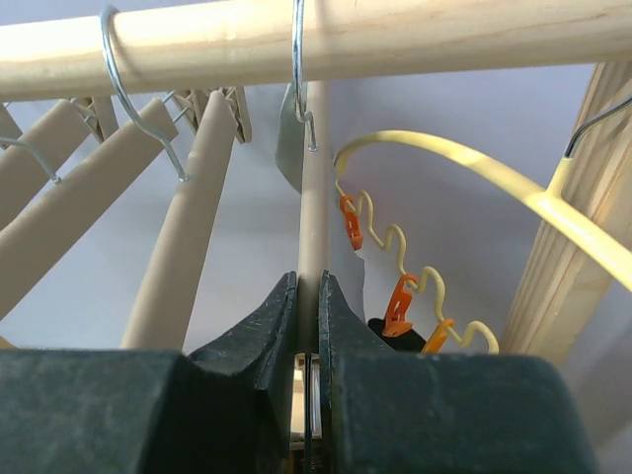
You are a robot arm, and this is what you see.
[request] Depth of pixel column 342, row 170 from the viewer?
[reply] 345 mm
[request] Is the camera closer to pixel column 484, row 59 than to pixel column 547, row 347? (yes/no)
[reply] yes
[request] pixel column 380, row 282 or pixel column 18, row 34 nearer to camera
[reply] pixel column 18, row 34
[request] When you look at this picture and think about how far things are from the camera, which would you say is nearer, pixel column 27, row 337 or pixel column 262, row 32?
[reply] pixel column 262, row 32
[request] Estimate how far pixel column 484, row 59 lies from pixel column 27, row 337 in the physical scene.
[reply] 925 mm
